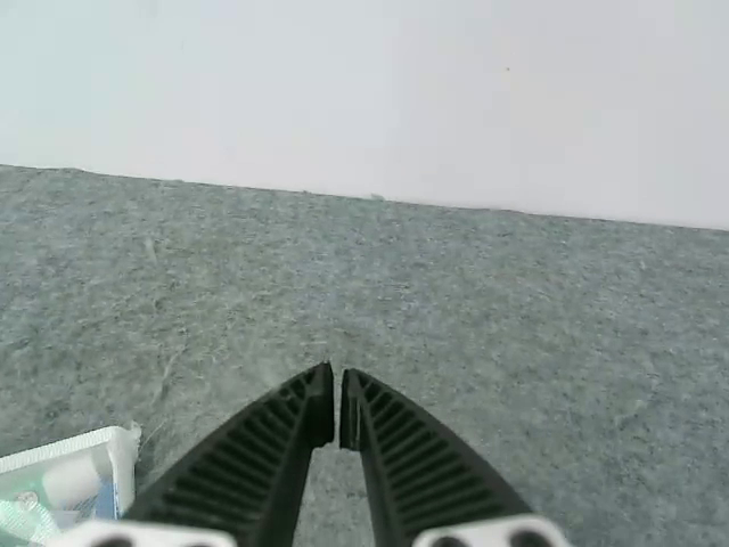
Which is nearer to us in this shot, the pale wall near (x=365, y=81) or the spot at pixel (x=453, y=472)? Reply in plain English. Weighing the pale wall near (x=365, y=81) against the spot at pixel (x=453, y=472) for camera distance, the nearer is the spot at pixel (x=453, y=472).
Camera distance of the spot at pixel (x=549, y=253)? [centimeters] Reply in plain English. From the lens, the spot at pixel (x=549, y=253) is about 46.6 centimeters away.
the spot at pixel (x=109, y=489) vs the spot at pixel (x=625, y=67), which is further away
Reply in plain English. In this photo, of the spot at pixel (x=109, y=489) and the spot at pixel (x=625, y=67), the more distant one is the spot at pixel (x=625, y=67).
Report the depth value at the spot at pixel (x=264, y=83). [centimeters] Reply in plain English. The depth of the spot at pixel (x=264, y=83) is 47.0 centimeters.
